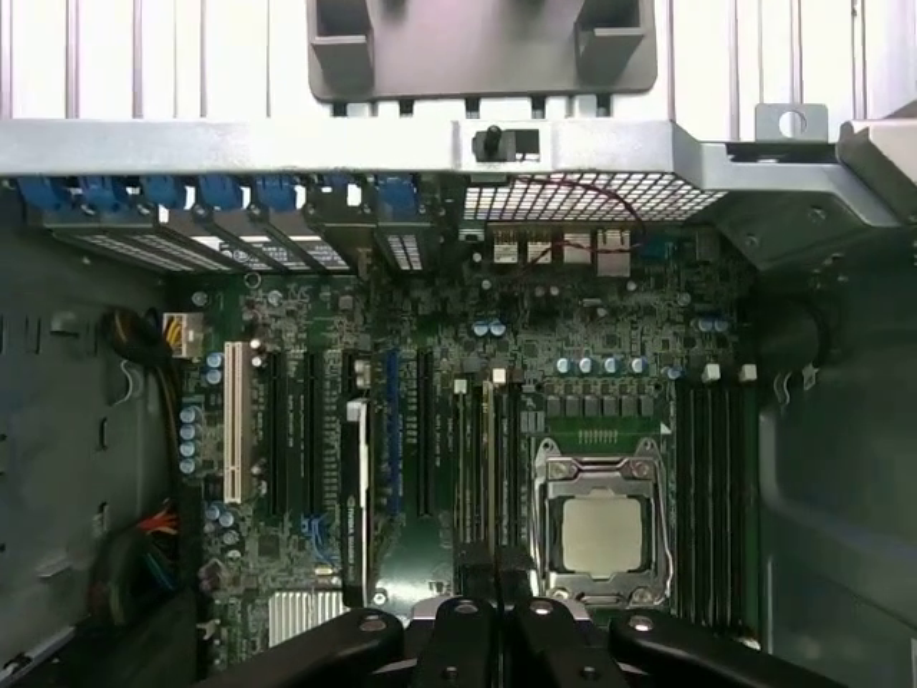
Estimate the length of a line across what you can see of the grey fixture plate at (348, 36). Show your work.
True size ~ 20.2 cm
Edges: (310, 50), (655, 50)
Size in the image = 655 - 310 = 345 px
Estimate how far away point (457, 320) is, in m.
0.317
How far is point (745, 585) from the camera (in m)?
0.314
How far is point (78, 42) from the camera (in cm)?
33.6
